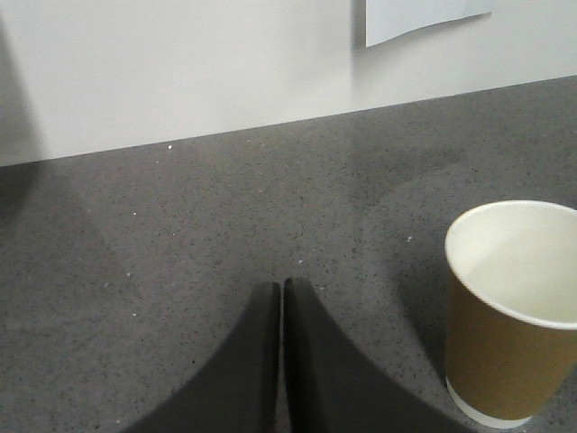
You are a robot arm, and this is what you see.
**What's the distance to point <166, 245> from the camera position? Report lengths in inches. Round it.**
18 inches, roughly.

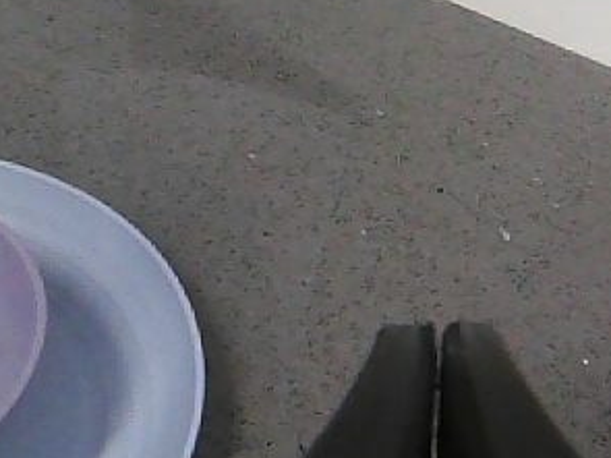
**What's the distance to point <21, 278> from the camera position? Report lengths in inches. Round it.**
14 inches, roughly.

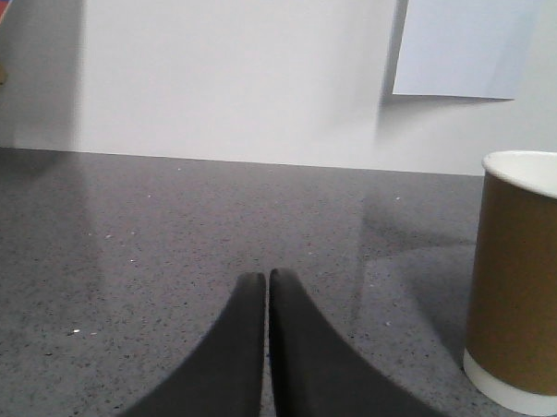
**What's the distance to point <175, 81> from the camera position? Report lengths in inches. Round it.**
25 inches, roughly.

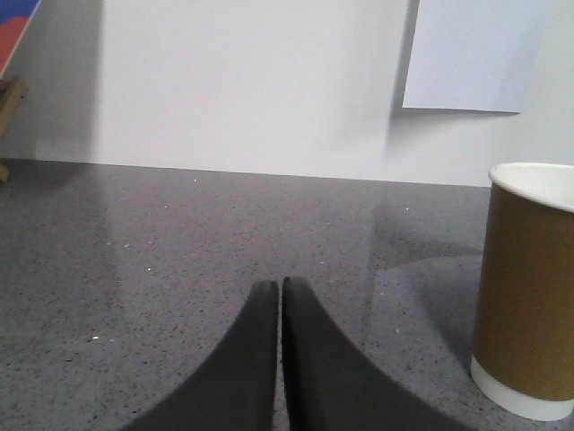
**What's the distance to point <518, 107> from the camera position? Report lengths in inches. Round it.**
25 inches, roughly.

